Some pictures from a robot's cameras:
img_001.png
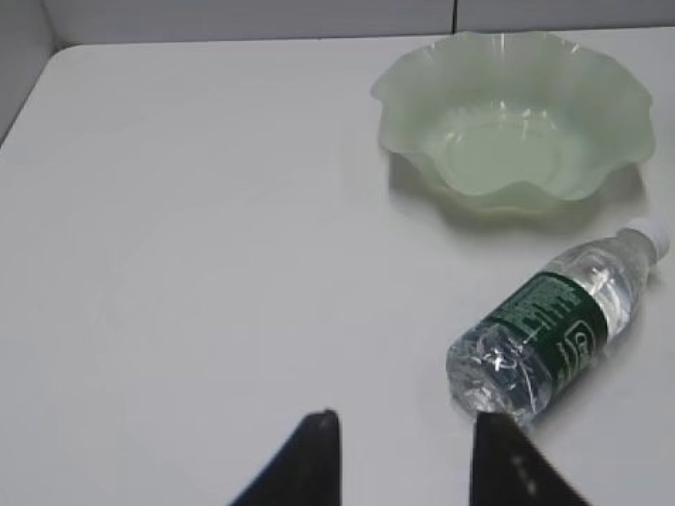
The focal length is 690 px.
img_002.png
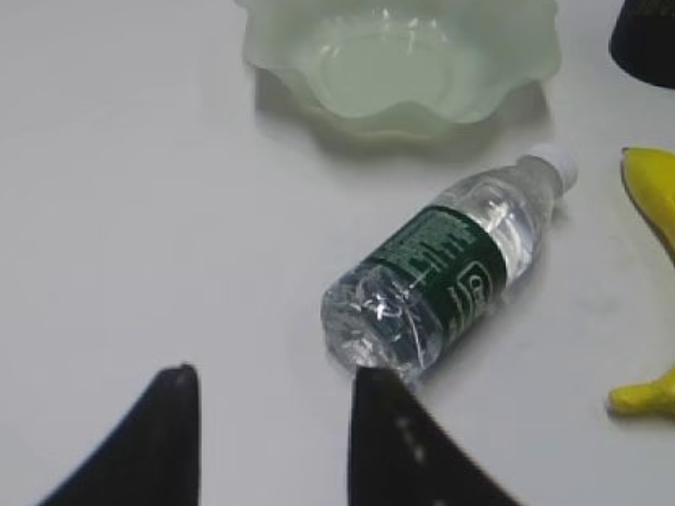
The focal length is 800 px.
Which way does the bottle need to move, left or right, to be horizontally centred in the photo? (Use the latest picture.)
left
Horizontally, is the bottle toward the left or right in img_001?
right
